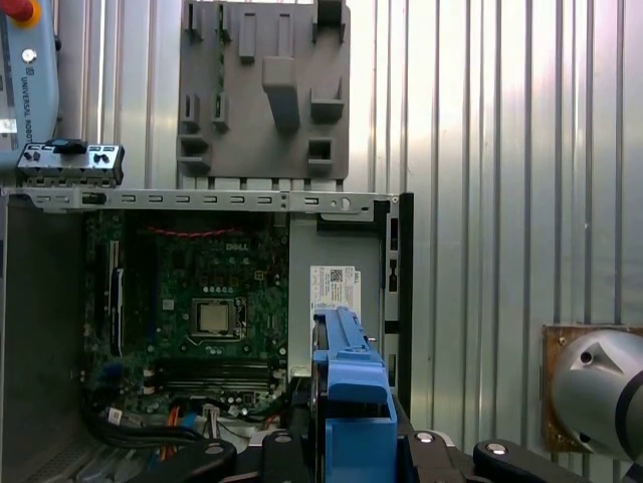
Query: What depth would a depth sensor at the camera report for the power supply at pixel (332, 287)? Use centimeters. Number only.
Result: 34
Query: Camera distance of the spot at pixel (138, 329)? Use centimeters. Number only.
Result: 43
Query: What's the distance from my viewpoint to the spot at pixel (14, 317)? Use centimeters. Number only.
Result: 36
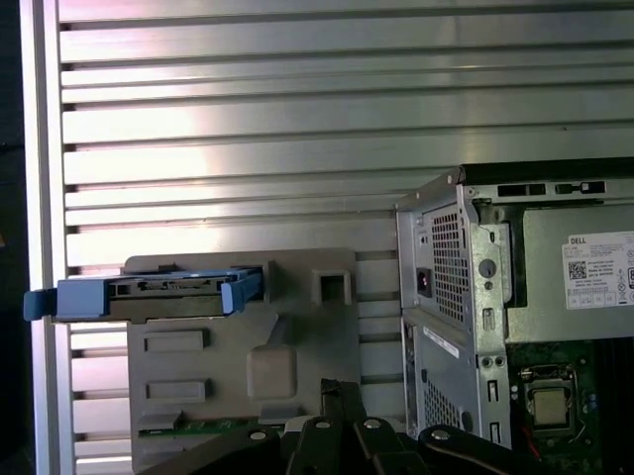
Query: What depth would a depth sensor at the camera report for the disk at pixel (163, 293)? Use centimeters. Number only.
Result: 22
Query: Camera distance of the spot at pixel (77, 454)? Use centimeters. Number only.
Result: 37
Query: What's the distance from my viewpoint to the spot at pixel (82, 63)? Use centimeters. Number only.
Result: 38
